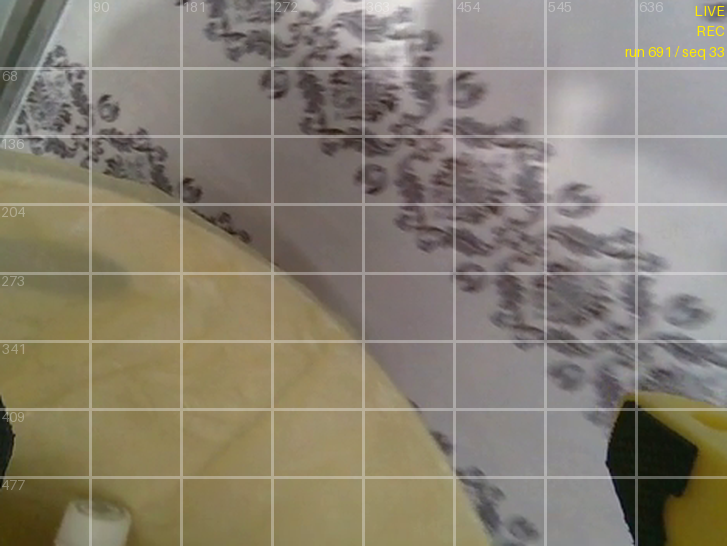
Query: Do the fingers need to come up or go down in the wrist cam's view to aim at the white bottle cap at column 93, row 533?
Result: down
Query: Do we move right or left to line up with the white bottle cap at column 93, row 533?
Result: left
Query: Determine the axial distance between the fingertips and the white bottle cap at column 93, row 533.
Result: 10.5 cm
